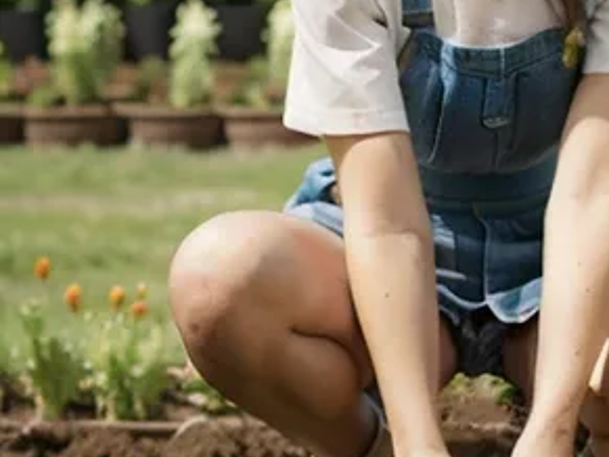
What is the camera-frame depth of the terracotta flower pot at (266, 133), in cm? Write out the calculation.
Opposite edges: (226, 143), (309, 139)
Physical size across the view ≈ 32.3 cm
Size in pixels = √((309 - 226)² + (143 - 139)²) = 83 px
Focal length ≈ 2000 px
Depth = focal length · physical size / size in pixels = 2000 · 32.3 / 83 = 778.3 cm
